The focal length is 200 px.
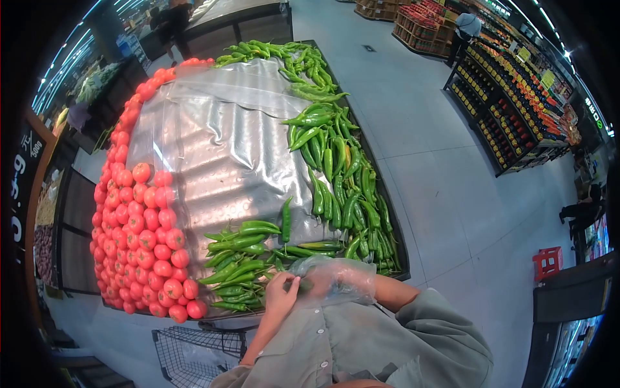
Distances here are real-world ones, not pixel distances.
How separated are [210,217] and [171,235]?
0.152m

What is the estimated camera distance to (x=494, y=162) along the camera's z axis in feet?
5.822

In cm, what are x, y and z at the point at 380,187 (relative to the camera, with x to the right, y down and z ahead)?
(23.6, -5.4, 72.3)

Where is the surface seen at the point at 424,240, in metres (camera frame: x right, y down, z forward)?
(0.964, 0.341, 1.599)

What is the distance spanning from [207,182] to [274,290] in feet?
1.243

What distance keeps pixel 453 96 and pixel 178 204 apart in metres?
3.454

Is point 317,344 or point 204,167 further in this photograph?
point 204,167

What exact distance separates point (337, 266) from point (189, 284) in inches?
18.57

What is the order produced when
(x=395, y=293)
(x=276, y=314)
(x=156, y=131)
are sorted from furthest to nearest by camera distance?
1. (x=156, y=131)
2. (x=276, y=314)
3. (x=395, y=293)

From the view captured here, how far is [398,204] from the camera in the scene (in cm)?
174.4

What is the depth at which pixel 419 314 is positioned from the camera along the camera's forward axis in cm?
30.6

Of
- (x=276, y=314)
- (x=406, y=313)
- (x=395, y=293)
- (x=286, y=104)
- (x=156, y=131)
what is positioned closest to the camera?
(x=406, y=313)

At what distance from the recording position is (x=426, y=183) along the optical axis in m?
1.727

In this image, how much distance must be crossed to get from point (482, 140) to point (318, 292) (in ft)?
9.274

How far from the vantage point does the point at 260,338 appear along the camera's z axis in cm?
39.4

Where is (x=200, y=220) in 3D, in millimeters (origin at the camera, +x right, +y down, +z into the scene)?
(-377, 60, 562)

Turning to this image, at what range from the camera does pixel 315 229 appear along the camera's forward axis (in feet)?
2.009

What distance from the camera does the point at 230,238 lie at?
52.4 cm

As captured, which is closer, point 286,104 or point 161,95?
point 161,95

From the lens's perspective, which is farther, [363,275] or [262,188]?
[262,188]

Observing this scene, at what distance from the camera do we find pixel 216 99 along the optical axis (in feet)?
1.930

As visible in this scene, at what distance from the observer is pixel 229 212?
1.873ft

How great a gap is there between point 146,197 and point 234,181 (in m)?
0.322
